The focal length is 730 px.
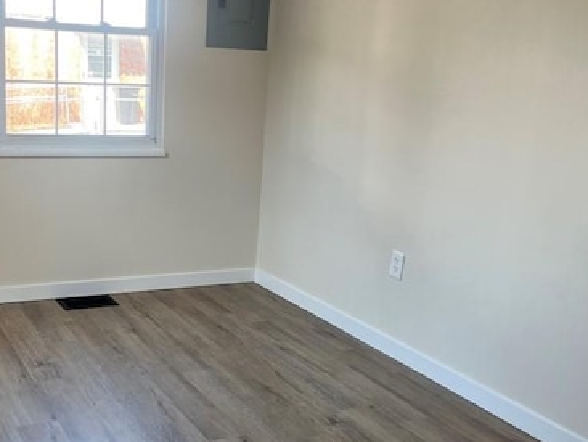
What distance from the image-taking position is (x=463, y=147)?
3.04m

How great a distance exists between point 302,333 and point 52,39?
1.97 meters

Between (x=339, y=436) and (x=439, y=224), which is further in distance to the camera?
(x=439, y=224)

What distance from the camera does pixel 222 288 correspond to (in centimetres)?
432

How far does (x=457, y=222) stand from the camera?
3081 millimetres

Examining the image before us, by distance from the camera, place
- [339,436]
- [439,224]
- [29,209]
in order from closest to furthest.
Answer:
[339,436]
[439,224]
[29,209]

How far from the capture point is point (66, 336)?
331 cm

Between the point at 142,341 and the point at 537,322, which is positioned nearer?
the point at 537,322

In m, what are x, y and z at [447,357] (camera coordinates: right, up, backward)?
(0.64, -0.58, -3.15)

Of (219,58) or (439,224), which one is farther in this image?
(219,58)

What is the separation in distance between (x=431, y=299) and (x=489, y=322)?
0.33 m

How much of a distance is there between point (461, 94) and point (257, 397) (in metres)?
1.46

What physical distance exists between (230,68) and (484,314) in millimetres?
2054

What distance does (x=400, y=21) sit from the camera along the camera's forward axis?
335cm

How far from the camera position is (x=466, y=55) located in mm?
3011

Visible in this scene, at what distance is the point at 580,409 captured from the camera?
2.60 m

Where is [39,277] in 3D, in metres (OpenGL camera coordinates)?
(-1.38, -0.30, -3.82)

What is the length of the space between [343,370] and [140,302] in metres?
1.28

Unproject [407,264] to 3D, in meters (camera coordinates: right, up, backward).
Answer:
(0.50, -0.20, -3.33)

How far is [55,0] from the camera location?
3.66m

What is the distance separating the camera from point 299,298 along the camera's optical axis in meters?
4.09

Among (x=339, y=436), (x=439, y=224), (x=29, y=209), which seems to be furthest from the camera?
(x=29, y=209)

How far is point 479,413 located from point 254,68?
2312 mm
